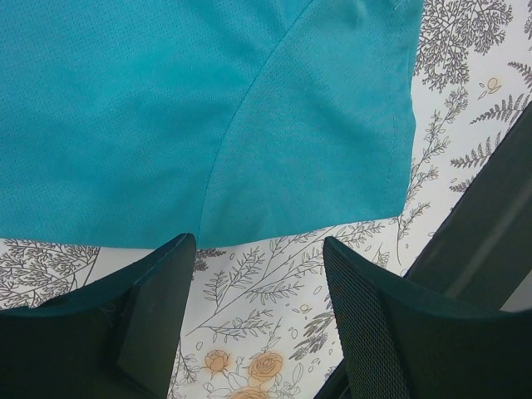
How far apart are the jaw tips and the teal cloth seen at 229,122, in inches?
2.7
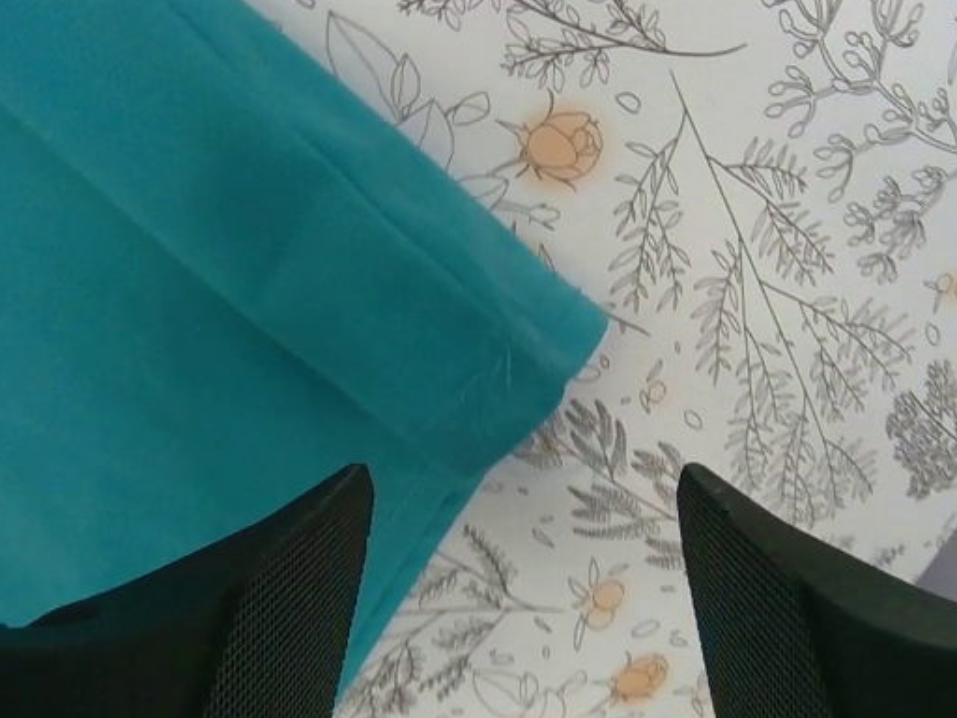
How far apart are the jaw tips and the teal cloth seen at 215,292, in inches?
3.1
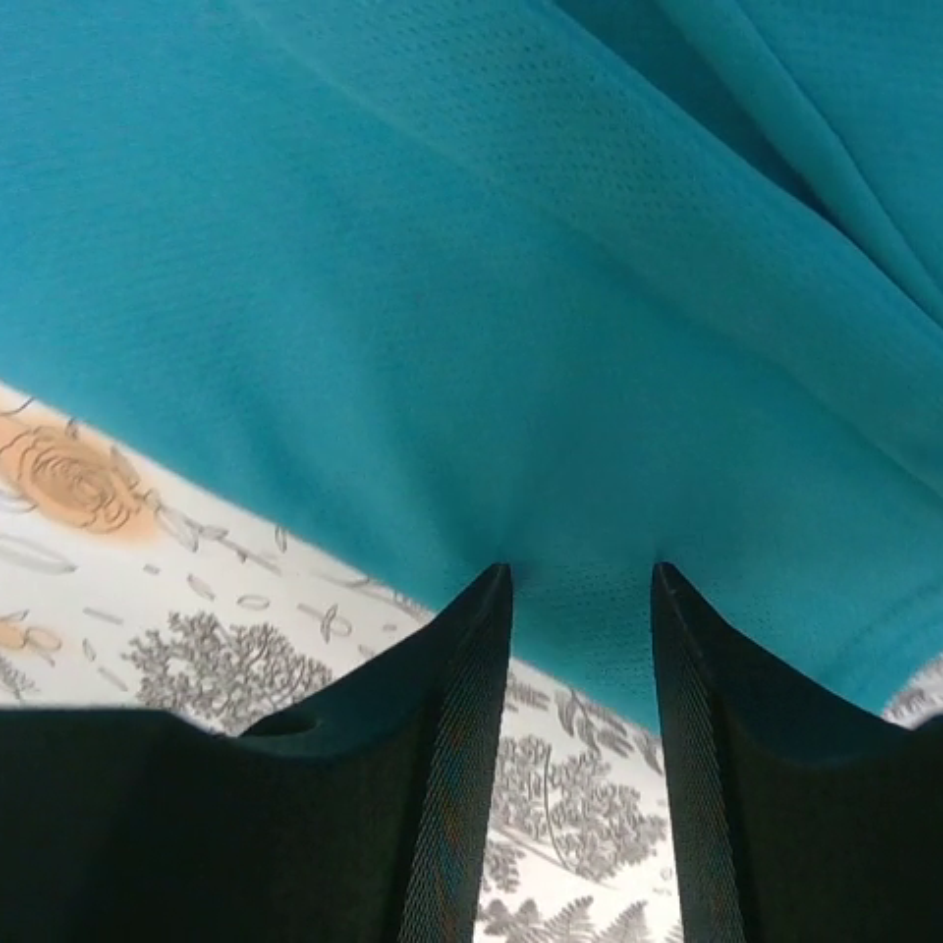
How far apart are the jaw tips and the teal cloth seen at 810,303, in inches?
2.6
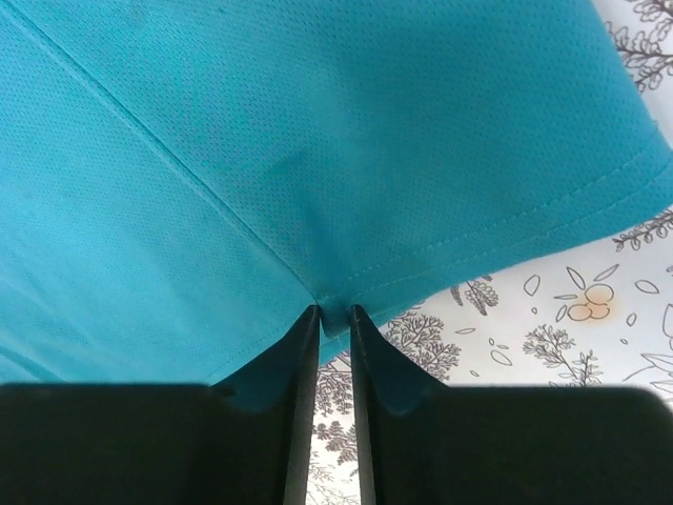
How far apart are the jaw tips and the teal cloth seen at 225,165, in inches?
2.4
